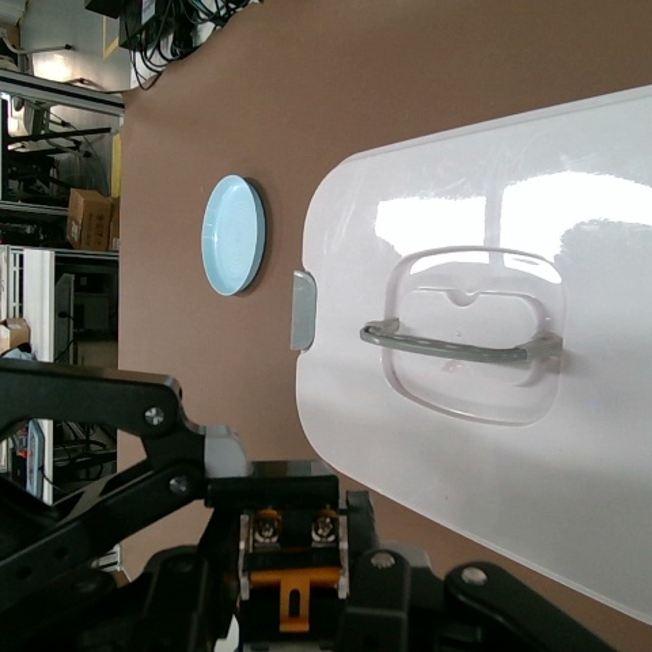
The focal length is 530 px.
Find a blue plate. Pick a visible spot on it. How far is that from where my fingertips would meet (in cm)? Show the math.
Where the fingertips would meet: pixel (294, 519), depth: about 16.4 cm
Blue plate: pixel (234, 224), depth: about 80.6 cm
Forward = object depth - fingertip depth = 80.6 - 16.4 = 64.2 cm
Right of the fingertips: about -13.5 cm
Down from the fingertips: about -21.8 cm
Distance = sqrt(forward^2 + right^2 + down^2) = sqrt(64.2^2 + (-13.5)^2 + (-21.8)^2) = 69.1 cm
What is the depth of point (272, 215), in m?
0.748
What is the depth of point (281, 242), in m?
0.729
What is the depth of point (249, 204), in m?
0.764
